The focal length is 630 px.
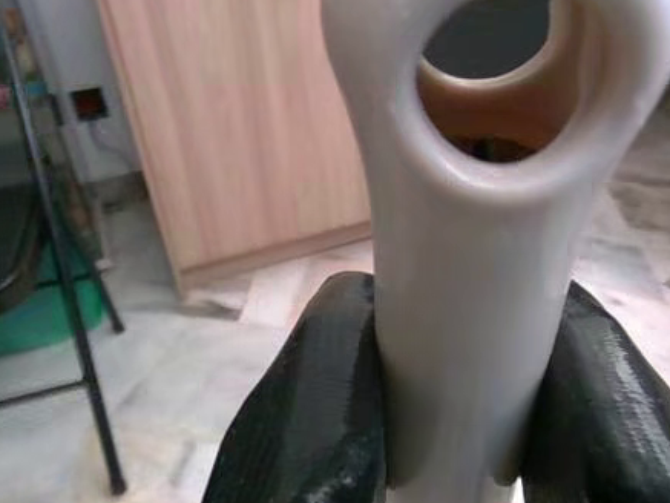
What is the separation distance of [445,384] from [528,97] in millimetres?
32

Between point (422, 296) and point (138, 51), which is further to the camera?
point (138, 51)

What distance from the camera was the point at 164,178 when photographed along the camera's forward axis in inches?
50.95

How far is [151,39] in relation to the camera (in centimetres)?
116.4

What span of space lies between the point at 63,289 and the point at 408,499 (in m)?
1.009

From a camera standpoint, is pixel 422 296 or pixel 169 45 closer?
pixel 422 296

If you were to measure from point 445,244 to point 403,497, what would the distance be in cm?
4.2

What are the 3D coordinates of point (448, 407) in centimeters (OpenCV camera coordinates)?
(1.3, 1.7, 6.8)

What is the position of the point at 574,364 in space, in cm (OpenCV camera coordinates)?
(2.8, 1.3, 7.0)

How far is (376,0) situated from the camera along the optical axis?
0.200 feet

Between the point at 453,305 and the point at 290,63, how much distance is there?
1.267 meters

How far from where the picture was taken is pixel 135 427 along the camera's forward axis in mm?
1132

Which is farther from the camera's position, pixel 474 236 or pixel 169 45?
pixel 169 45

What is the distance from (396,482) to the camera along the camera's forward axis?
8.1 cm

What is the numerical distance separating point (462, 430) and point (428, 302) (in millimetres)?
19

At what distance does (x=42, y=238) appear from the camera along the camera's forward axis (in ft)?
3.227

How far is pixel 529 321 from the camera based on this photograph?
61mm

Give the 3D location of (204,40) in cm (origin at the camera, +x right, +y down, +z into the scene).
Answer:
(-24.0, -39.4, 119.2)

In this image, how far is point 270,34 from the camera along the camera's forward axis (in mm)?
1225

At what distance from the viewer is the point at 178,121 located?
49.18 inches

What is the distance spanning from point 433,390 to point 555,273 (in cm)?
1.9
